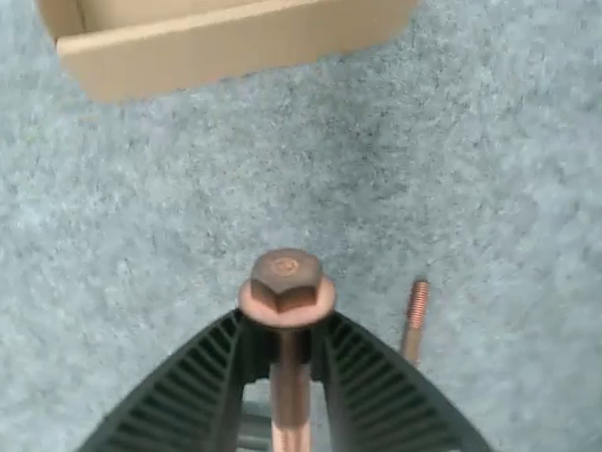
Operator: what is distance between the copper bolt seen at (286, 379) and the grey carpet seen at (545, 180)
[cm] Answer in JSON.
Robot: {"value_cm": 26.1}
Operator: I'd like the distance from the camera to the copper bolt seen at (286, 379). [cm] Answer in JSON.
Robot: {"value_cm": 12.6}
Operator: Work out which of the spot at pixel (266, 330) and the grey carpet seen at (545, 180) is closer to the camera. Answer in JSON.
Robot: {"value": "spot at pixel (266, 330)"}
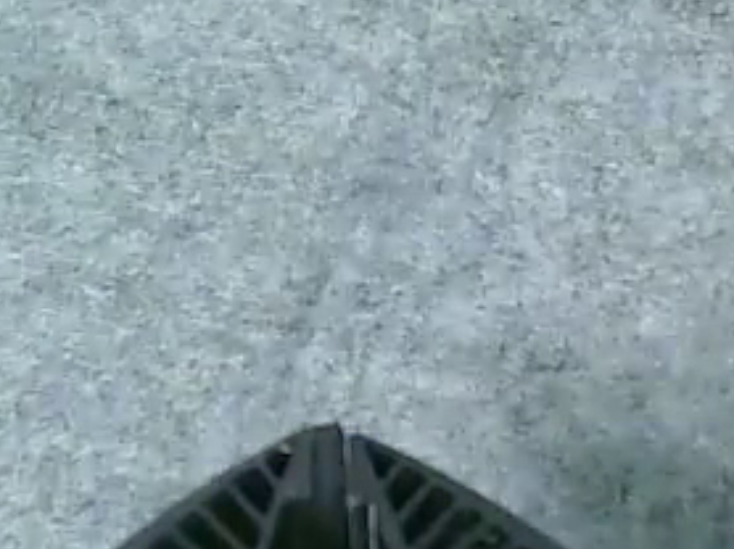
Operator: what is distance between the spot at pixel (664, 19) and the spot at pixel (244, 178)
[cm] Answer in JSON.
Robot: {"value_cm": 8.7}
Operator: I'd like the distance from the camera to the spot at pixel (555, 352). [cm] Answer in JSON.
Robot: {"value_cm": 20.8}
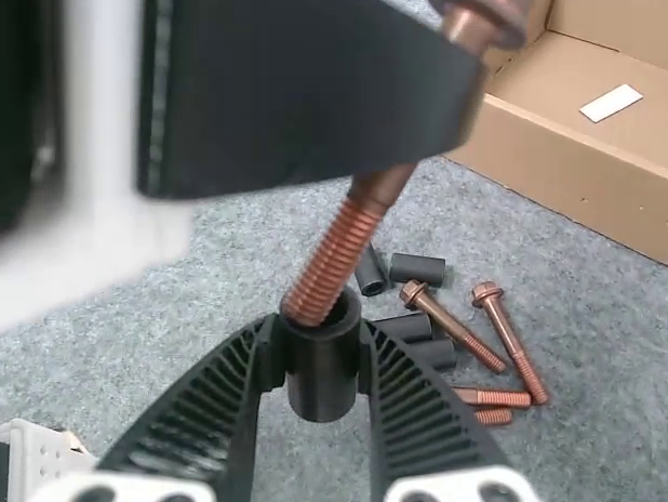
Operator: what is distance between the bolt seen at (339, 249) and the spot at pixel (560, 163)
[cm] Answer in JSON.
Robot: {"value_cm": 24.7}
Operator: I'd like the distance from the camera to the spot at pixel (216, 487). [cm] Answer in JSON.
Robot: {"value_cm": 7.8}
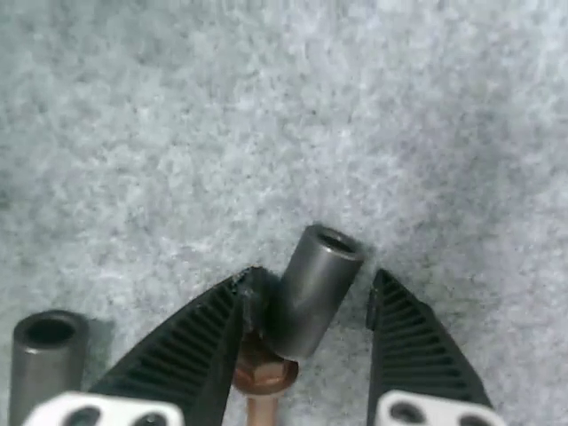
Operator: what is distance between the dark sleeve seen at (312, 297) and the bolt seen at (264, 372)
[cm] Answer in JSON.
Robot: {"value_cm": 2.6}
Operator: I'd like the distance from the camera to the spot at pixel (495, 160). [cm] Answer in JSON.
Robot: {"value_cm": 11.2}
